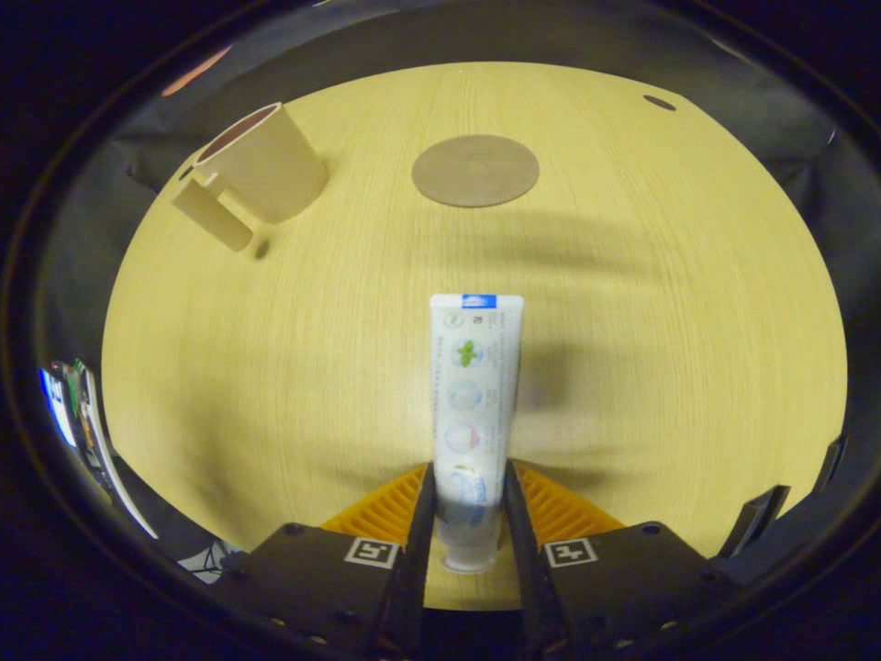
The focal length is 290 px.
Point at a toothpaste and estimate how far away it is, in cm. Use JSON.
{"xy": [471, 404], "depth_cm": 10.8}
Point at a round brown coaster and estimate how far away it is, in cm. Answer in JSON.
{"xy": [474, 171], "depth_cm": 18.1}
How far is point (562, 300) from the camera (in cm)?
15.6
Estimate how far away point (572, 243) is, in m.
0.165
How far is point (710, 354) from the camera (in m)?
0.143
